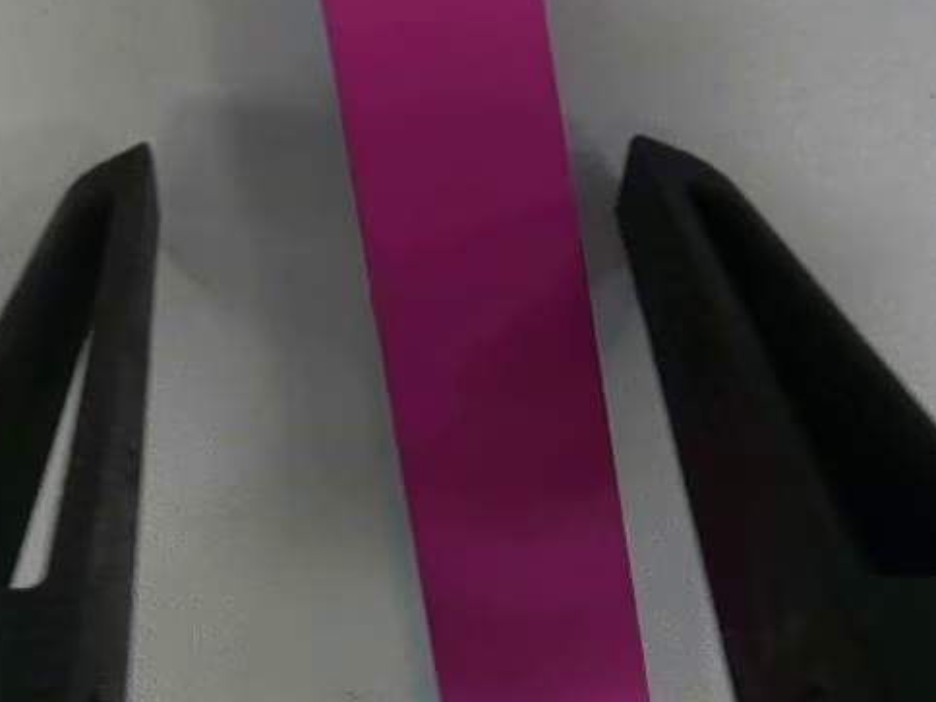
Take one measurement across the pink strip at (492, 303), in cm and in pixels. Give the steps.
Real span ≈ 1.8 cm
Endpoints: (378, 321), (587, 289)
Span in the image = √((587 - 378)² + (321 - 289)²) = 211 px
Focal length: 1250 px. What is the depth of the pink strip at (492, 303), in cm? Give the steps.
Depth = focal length · real span / span in the image = 1250 · 1.8 / 211 = 10.7 cm
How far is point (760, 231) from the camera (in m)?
0.10
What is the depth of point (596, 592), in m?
0.11
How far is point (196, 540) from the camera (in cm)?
12.9
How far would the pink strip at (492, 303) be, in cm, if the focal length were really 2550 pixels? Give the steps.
Depth = focal length · real span / span in the image = 2550 · 1.8 / 211 = 21.8 cm
